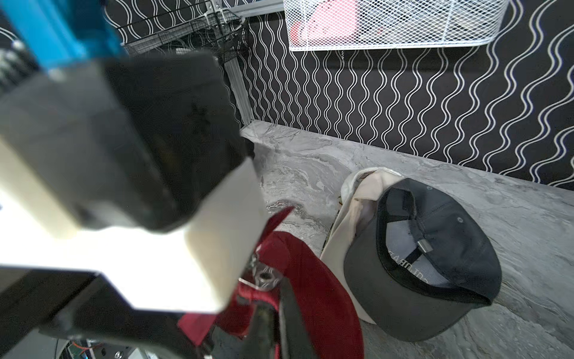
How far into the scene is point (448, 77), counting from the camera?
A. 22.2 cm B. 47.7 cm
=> B
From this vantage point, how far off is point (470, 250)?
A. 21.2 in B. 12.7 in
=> B
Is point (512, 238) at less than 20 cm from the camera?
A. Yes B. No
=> B
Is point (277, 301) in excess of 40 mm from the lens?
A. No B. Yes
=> B
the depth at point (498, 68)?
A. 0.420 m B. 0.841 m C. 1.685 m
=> A
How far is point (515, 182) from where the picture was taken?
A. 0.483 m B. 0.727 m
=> A
